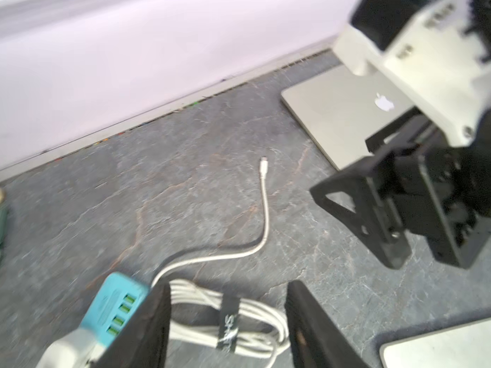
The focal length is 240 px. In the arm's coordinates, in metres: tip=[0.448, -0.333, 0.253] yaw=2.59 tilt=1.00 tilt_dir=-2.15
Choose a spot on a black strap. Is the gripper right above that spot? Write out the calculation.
Black strap: at (226, 321)
Where the gripper would land: (216, 305)
Error right in the image ≈ 0.011 m
Error up in the image ≈ -0.014 m
Image right, in the arm's axes = (cos(yaw), sin(yaw)) = (cos(2.59), sin(2.59)) = (-0.852, 0.524)
Image up, in the arm's axes = (-sin(yaw), cos(yaw)) = (-0.524, -0.852)
Move = error right * image right + error up * image up = 0.011 * (-0.852, 0.524) + (-0.014) * (-0.524, -0.852) = (-0.002, 0.018) m
Goal = tip + move = (0.448, -0.333) + (-0.002, 0.018) = (0.446, -0.315) m
Length of the move = sqrt((-0.002)^2 + 0.018^2) = 0.018 m
Lined up (within 0.02 m)? 0.018 < 0.02, so yes
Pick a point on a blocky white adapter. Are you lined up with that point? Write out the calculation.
Blocky white adapter: at (66, 350)
Where the gripper would land: (216, 305)
Error right in the image ≈ -0.144 m
Error up in the image ≈ -0.036 m
Image right, in the arm's axes = (cos(yaw), sin(yaw)) = (cos(2.59), sin(2.59)) = (-0.852, 0.524)
Image up, in the arm's axes = (-sin(yaw), cos(yaw)) = (-0.524, -0.852)
Move = error right * image right + error up * image up = -0.144 * (-0.852, 0.524) + (-0.036) * (-0.524, -0.852) = (0.142, -0.045) m
Goal = tip + move = (0.448, -0.333) + (0.142, -0.045) = (0.590, -0.378) m
Length of the move = sqrt(0.142^2 + (-0.045)^2) = 0.149 m
Lined up (within 0.02 m)? 0.149 >= 0.02, so no
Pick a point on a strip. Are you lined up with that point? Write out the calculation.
Strip: at (110, 292)
Where the gripper would land: (216, 305)
Error right in the image ≈ -0.123 m
Error up in the image ≈ 0.013 m
Image right, in the arm's axes = (cos(yaw), sin(yaw)) = (cos(2.59), sin(2.59)) = (-0.852, 0.524)
Image up, in the arm's axes = (-sin(yaw), cos(yaw)) = (-0.524, -0.852)
Move = error right * image right + error up * image up = -0.123 * (-0.852, 0.524) + 0.013 * (-0.524, -0.852) = (0.098, -0.076) m
Goal = tip + move = (0.448, -0.333) + (0.098, -0.076) = (0.546, -0.409) m
Length of the move = sqrt(0.098^2 + (-0.076)^2) = 0.124 m
Lined up (within 0.02 m)? 0.124 >= 0.02, so no
